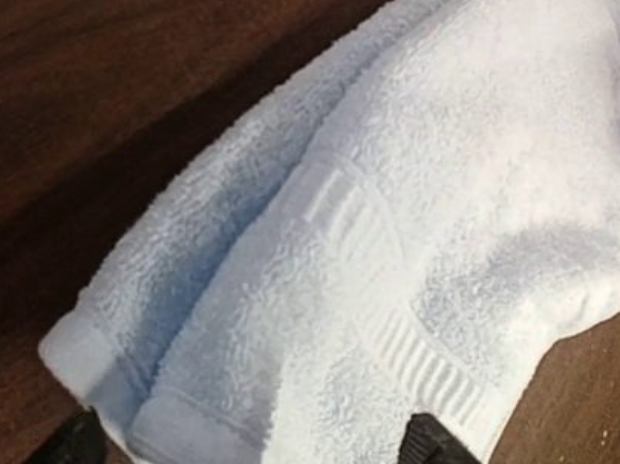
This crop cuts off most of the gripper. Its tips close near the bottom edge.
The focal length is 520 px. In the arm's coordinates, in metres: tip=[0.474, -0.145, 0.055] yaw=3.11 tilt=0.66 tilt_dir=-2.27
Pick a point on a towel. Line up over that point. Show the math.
Towel: pixel (420, 215)
Where the gripper would land: (244, 436)
Error right in the picture: about 0.067 m
Error up in the picture: about 0.046 m
Picture right, in the arm's axes = (cos(yaw), sin(yaw)) = (cos(3.11), sin(3.11)) = (-1.000, 0.032)
Picture up, in the arm's axes = (-sin(yaw), cos(yaw)) = (-0.032, -1.000)
Move = error right * picture right + error up * picture up = 0.067 * (-1.000, 0.032) + 0.046 * (-0.032, -1.000) = (-0.068, -0.044) m
Target = tip + move = (0.474, -0.145) + (-0.068, -0.044) = (0.406, -0.189) m
Length of the move = sqrt((-0.068)^2 + (-0.044)^2) = 0.081 m
Lined up already (within 0.02 m)? 0.081 >= 0.02, so no
